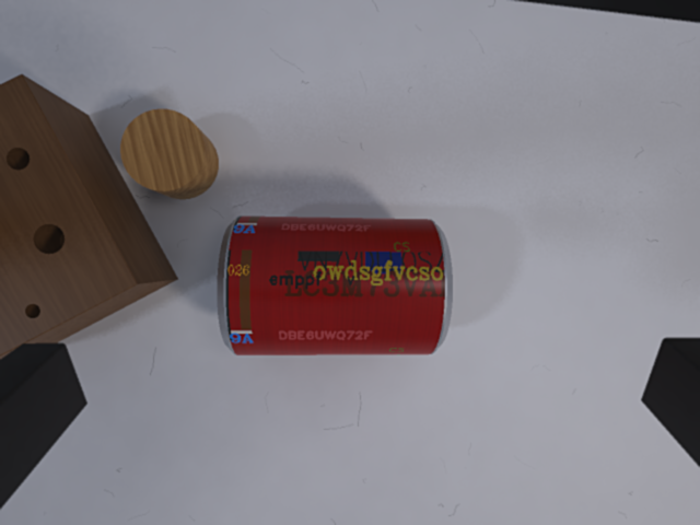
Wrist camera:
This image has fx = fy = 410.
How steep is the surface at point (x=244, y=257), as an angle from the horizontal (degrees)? About 24°.
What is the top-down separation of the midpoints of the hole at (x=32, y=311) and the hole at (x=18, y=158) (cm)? About 7.3 cm.
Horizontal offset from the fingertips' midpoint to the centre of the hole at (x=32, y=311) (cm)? About 14.6 cm.
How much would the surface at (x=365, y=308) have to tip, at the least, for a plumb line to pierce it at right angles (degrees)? About 14°.
